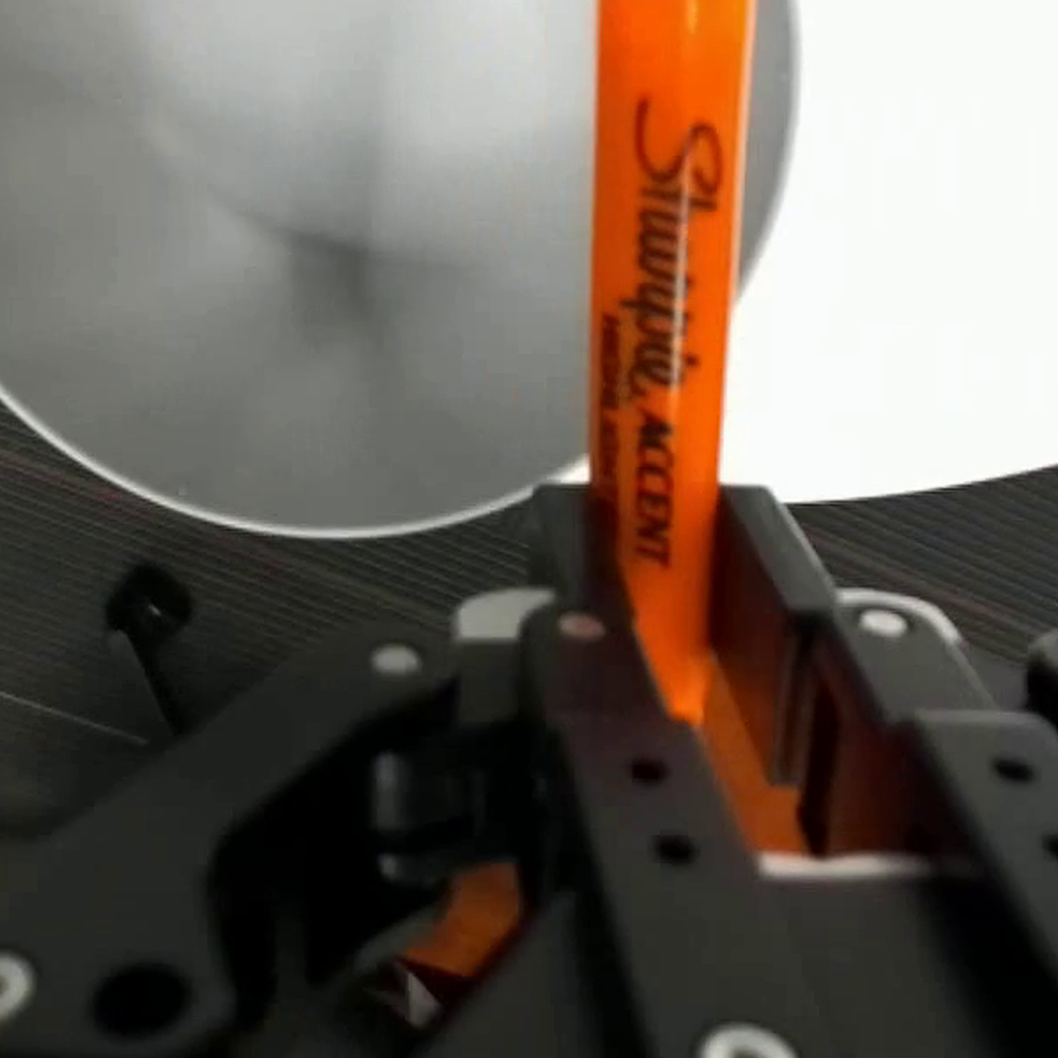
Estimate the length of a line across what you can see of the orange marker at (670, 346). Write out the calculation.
True span ≈ 1.5 cm
Edges: (591, 344), (725, 348)
Span in pixels = sqrt((725 - 591)^2 + (348 - 344)^2) = 134 px
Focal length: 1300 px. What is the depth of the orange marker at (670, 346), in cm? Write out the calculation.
Depth = focal length * true span / span in pixels = 1300 * 1.5 / 134 = 14.6 cm
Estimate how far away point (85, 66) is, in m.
0.275
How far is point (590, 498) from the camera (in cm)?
16.1
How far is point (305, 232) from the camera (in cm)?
30.6
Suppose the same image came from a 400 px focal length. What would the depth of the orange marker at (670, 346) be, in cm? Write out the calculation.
Depth = focal length * true span / span in pixels = 400 * 1.5 / 134 = 4.5 cm
